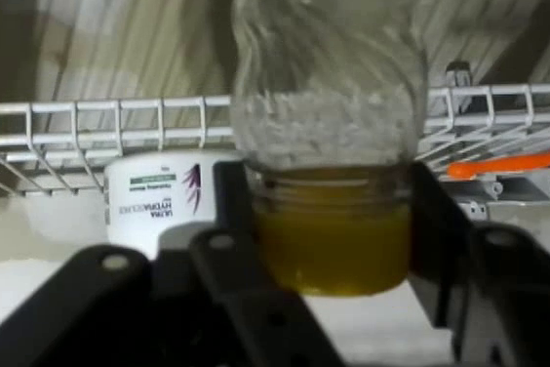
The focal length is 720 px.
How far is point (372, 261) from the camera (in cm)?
14.9
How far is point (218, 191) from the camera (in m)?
0.147
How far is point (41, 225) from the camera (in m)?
0.726
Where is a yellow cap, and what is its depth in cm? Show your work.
Position in the image: (334, 238)
Edge pixels: (330, 168), (333, 296)
Size in pixels = √((333 − 330)² + (296 − 168)²) = 128 px
Physical size ≈ 2.7 cm
Distance = focal length × physical size ÷ size in pixels = 720 × 2.7 ÷ 128 = 15.2 cm
